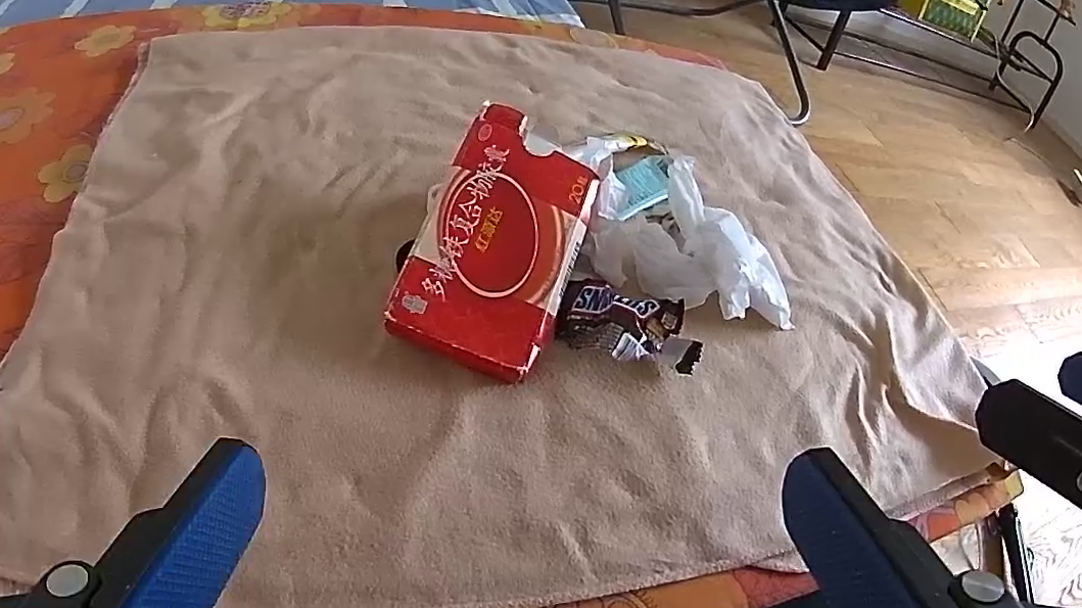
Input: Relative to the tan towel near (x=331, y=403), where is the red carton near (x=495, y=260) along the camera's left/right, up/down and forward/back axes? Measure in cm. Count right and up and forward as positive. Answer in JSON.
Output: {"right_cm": 8.0, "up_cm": 7.1, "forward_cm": 3.7}
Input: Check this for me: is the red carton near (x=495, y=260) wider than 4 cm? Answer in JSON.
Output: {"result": true}
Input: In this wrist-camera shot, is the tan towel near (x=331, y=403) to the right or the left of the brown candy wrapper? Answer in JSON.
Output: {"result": "left"}
